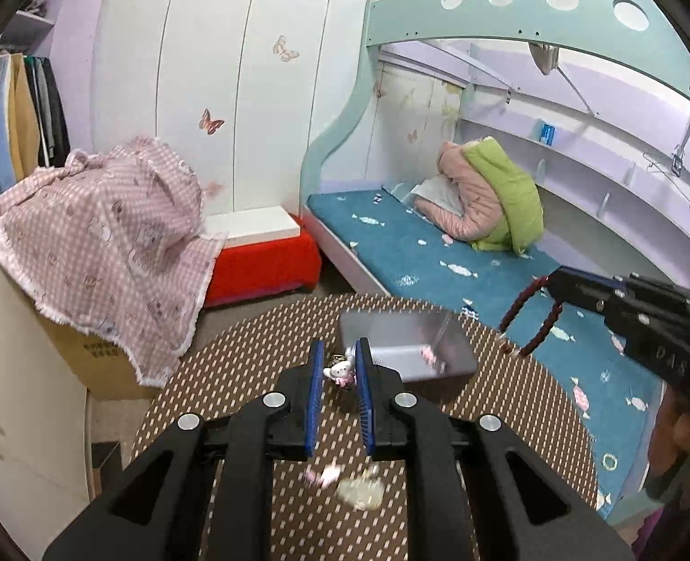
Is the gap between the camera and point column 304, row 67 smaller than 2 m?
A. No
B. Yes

B

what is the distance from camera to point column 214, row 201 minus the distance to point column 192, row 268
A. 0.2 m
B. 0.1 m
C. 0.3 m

C

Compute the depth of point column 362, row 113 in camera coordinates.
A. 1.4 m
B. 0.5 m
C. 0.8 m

A

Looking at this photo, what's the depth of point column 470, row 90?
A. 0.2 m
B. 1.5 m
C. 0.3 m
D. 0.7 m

B

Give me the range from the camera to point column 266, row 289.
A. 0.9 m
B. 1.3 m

B

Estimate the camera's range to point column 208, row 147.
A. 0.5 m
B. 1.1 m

B

